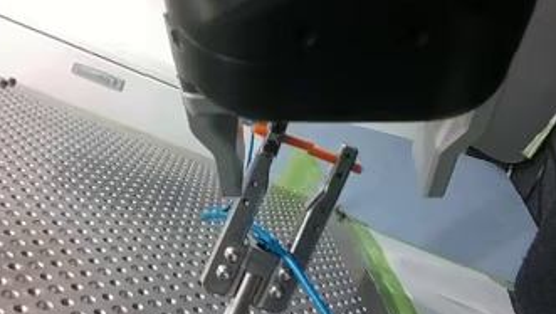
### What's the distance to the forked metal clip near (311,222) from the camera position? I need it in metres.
0.175 m

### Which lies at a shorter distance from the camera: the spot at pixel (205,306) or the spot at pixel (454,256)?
the spot at pixel (205,306)

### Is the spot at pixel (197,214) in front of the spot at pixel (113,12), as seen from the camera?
yes

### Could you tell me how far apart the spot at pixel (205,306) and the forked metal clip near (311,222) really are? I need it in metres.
0.226 m

